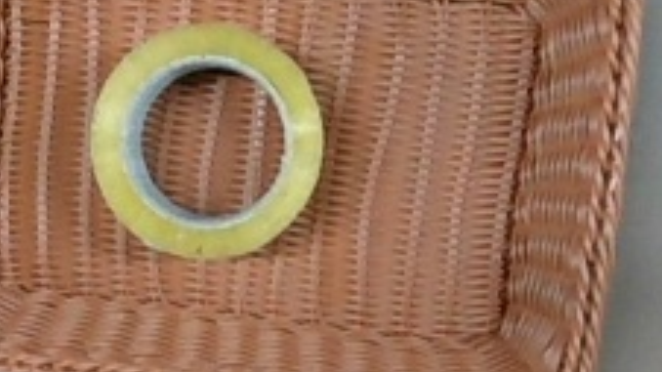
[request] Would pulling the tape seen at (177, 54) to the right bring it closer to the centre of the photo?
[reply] Yes.
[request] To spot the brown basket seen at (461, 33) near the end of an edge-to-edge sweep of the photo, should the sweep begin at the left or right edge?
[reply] Left.
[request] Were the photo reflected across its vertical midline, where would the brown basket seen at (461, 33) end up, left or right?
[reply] Left.
